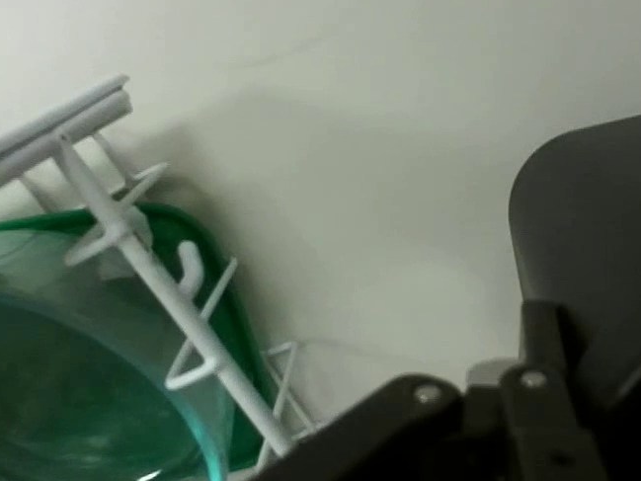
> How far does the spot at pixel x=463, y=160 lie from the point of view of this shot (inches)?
11.0 in
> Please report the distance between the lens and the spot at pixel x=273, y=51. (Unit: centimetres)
27.0 cm
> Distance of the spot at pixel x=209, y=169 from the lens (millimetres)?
290 mm
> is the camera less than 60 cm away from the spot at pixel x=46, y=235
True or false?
true
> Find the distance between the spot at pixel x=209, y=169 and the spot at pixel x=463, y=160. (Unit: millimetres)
98 mm
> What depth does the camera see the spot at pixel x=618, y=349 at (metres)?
0.116 m
